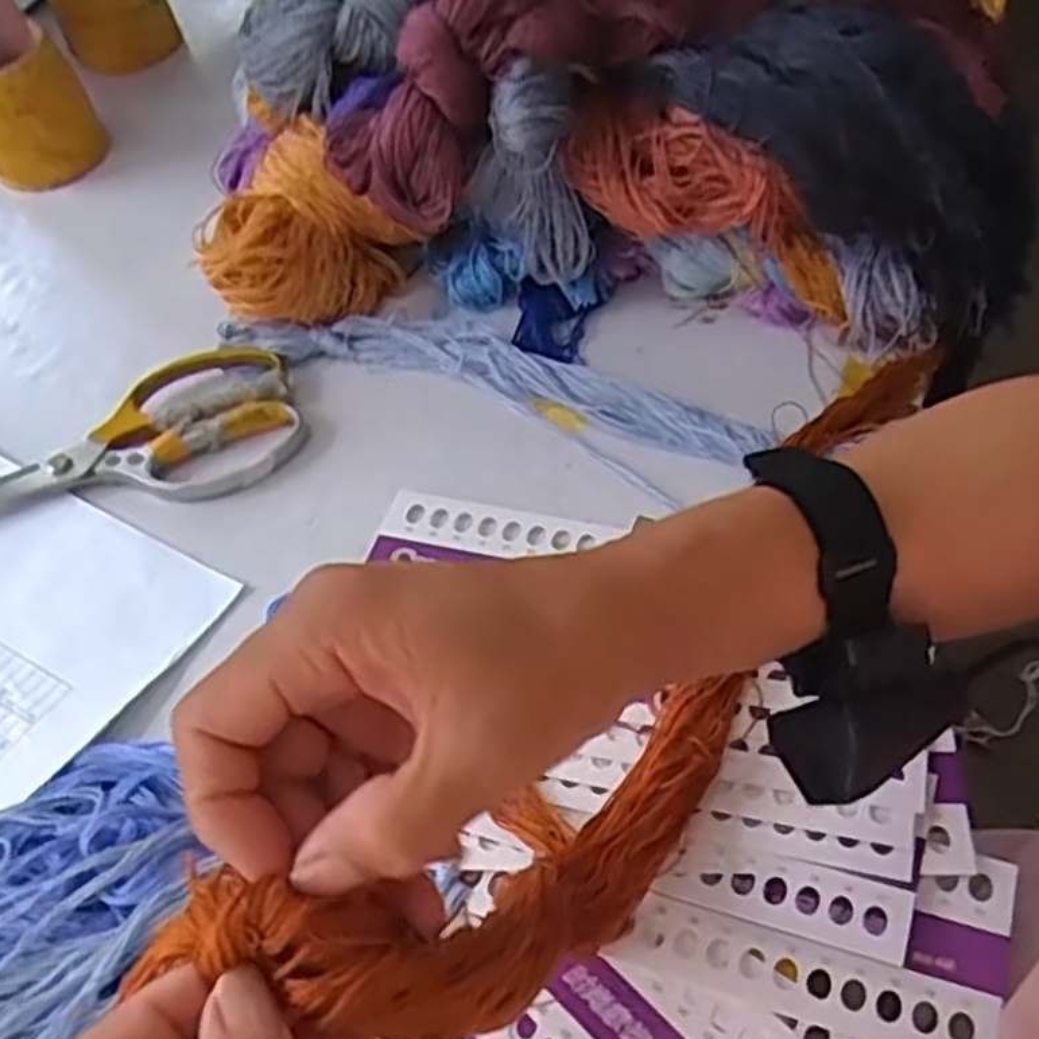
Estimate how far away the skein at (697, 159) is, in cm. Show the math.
Opposite edges: (575, 117), (803, 231)
Physical size ≈ 13.6 cm
Size in the image = √((803 - 575)² + (231 - 117)²) = 255 px
Focal length ≈ 980 px
Depth = focal length · physical size / size in the image = 980 · 13.6 / 255 = 52.3 cm
